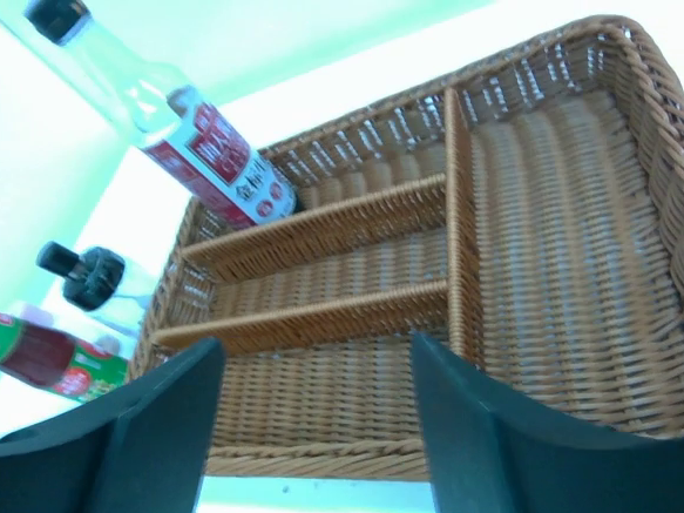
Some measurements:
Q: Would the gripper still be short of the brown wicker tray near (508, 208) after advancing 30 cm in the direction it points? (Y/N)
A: N
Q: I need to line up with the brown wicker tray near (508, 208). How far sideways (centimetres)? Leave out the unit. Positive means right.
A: 13.1
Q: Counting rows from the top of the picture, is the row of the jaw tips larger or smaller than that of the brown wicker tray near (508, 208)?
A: larger
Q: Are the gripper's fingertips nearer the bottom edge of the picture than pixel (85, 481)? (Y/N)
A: N
